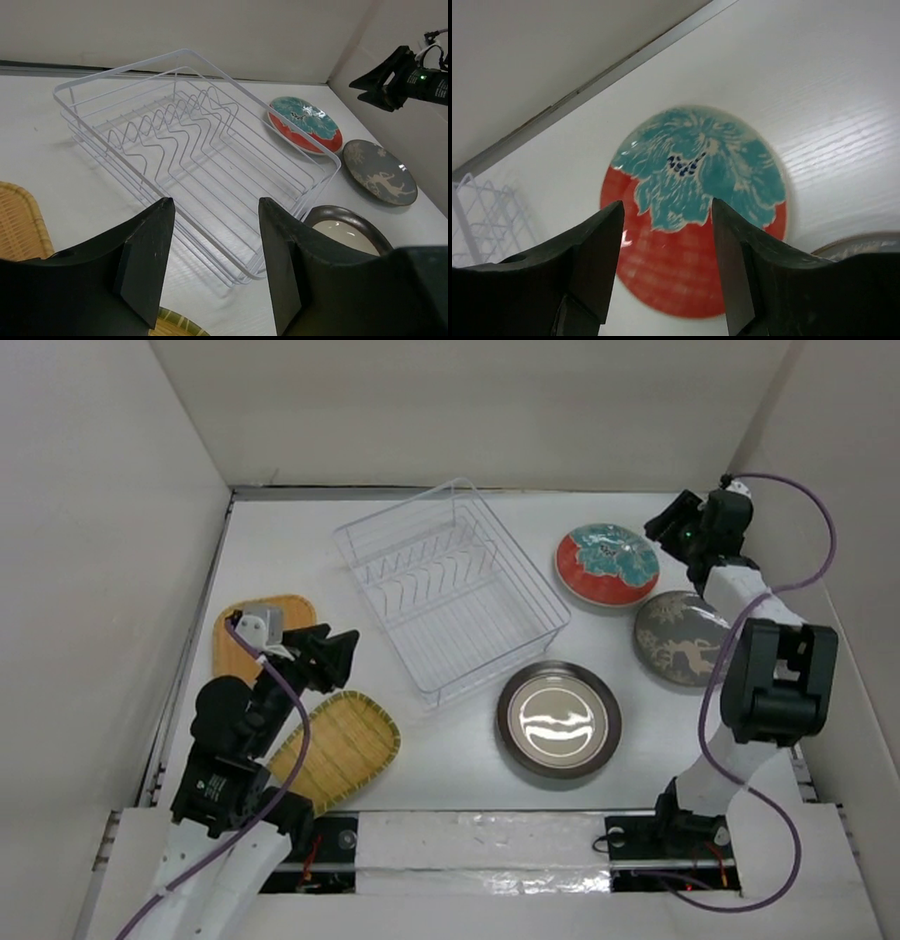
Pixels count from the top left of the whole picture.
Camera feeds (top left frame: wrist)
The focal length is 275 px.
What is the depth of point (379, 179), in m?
0.694
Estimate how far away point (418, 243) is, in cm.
60.0
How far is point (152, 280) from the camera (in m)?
0.107
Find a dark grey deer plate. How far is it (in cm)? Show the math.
Position in the image: (379, 170)
Edges: (346, 144), (414, 202)
Apparent size = sqrt((414 - 346)^2 + (202 - 144)^2) = 89 px
Actual size: about 21.4 cm
Depth = focal length * actual size / apparent size = 275 * 21.4 / 89 = 66.1 cm
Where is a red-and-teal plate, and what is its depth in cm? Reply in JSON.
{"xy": [305, 123], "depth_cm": 74.3}
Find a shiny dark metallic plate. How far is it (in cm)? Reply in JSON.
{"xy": [346, 231], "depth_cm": 53.7}
